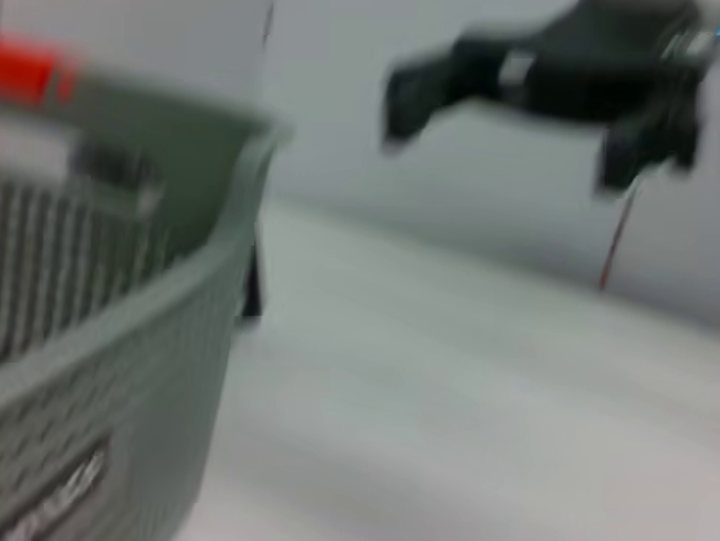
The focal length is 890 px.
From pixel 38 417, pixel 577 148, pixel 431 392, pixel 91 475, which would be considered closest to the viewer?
pixel 38 417

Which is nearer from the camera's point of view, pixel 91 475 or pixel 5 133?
pixel 91 475

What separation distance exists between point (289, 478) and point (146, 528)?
0.430ft

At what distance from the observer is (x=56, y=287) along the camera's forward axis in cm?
43.6

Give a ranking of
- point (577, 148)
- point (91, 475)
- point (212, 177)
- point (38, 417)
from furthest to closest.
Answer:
point (577, 148), point (212, 177), point (91, 475), point (38, 417)

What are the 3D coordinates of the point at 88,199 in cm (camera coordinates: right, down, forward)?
(-13.0, -3.4, 42.1)

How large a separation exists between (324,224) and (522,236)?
20.2 centimetres

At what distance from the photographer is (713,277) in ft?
2.868

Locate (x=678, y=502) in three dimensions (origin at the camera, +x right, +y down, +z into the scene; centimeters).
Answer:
(17.9, 13.1, 52.1)

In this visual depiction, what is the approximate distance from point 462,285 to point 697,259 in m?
0.255

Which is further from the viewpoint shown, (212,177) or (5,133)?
(5,133)

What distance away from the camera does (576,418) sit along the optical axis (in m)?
0.587

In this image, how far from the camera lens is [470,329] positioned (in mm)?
684

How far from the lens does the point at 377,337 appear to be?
0.633m

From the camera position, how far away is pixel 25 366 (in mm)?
207

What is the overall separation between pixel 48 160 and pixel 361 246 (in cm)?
29.4

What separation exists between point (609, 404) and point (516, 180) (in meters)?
0.325

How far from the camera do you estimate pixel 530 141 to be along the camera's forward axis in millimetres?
875

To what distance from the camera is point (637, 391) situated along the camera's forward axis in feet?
2.130

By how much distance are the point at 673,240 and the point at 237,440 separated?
556mm

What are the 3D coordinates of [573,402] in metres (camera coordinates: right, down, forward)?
(0.142, 0.088, 0.607)

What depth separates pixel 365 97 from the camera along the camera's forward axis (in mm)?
897

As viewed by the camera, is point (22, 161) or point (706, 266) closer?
point (22, 161)
